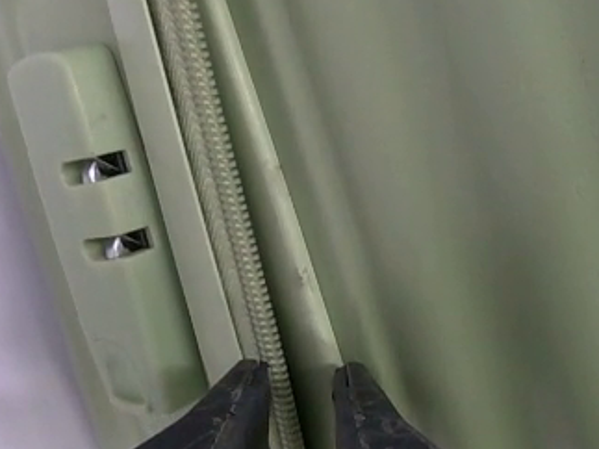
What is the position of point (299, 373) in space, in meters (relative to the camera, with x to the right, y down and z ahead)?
(0.000, 0.033, 0.159)

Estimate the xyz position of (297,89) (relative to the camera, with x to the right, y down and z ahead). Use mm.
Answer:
(0, -28, 156)

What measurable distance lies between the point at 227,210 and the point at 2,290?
111 millimetres

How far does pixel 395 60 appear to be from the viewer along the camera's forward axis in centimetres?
14.4

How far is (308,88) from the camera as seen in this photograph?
0.507ft

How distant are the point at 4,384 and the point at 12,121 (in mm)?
84

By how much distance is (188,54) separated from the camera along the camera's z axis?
0.159 meters

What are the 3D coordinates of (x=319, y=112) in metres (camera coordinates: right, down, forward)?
(0.004, -0.023, 0.154)

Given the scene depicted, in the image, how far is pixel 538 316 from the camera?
14.1 cm

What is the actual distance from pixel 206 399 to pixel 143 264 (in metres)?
0.065

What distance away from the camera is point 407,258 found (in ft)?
0.498

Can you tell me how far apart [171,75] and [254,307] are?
5.3 centimetres

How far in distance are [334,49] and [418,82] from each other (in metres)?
0.019

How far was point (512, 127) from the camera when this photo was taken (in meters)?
0.135

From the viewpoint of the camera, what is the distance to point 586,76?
4.99 inches

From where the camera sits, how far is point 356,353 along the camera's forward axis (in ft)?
0.520

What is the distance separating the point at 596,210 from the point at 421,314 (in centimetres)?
4.1

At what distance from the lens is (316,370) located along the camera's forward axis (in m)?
0.158
